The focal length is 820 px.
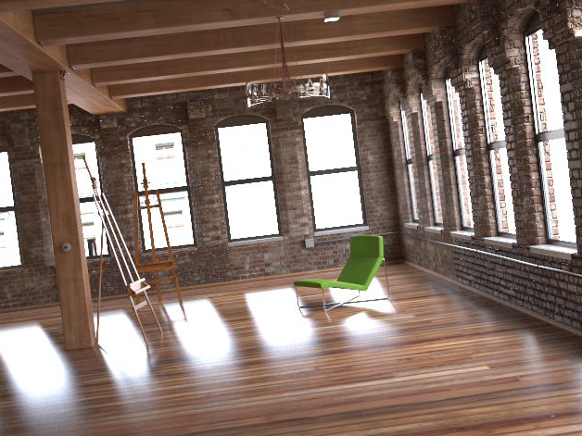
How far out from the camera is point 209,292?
43.0 feet

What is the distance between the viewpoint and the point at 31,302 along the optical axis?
1384 centimetres

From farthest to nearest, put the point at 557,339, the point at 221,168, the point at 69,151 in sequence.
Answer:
the point at 221,168
the point at 69,151
the point at 557,339

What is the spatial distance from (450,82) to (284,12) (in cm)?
281

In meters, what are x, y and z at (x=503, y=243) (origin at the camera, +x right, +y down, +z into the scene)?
(2.22, 0.27, 8.58)

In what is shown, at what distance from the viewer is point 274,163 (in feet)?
46.3

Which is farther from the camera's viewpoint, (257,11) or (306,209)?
(306,209)

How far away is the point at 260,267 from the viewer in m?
14.1

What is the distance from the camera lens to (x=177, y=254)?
14.0 meters

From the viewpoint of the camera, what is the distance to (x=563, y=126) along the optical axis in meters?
6.68

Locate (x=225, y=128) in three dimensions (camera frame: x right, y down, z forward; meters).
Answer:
(-1.13, -1.55, 14.14)

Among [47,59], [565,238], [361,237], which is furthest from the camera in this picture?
[361,237]

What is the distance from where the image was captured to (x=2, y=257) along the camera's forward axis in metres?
13.9

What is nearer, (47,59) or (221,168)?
(47,59)

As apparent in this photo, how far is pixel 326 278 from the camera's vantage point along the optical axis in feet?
43.0

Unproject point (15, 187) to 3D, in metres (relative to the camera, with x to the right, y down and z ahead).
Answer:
(-4.64, -0.52, 13.83)

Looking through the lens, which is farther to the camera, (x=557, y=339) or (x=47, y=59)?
(x=47, y=59)

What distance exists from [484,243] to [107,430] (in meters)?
5.15

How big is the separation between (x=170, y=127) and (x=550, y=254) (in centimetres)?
826

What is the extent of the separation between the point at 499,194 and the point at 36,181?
8121mm

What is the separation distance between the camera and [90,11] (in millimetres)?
7575

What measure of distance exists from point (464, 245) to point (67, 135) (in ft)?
16.1

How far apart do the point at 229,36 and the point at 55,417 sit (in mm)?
4704
